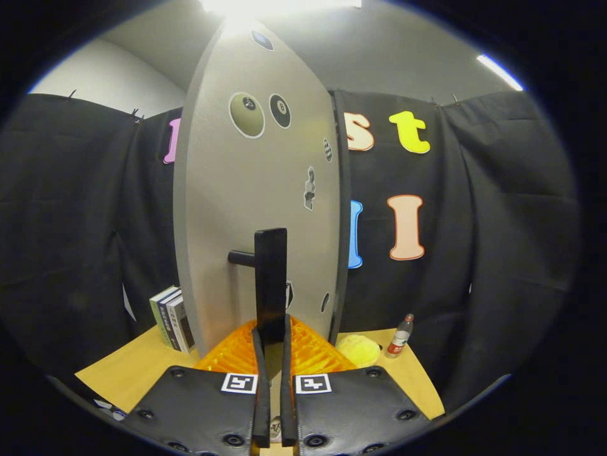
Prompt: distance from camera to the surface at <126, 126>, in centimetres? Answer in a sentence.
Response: The surface at <126, 126> is at a depth of 66.8 centimetres.

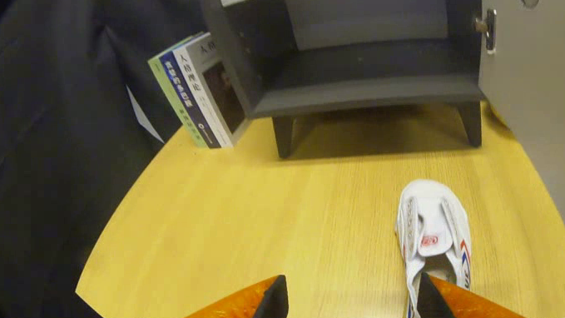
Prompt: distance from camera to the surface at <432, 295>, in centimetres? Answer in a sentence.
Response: The surface at <432, 295> is at a depth of 10.1 centimetres.

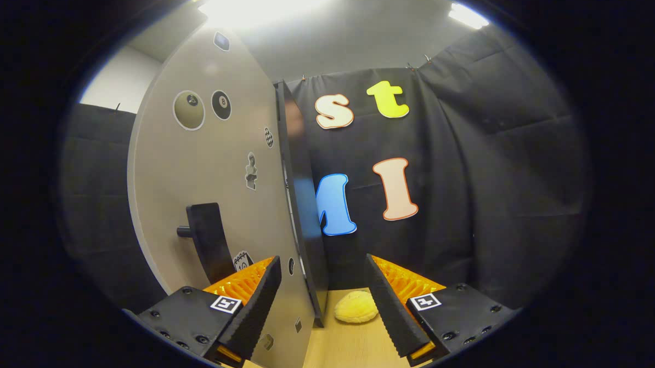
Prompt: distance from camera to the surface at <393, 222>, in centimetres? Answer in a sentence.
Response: The surface at <393, 222> is at a depth of 70.8 centimetres.

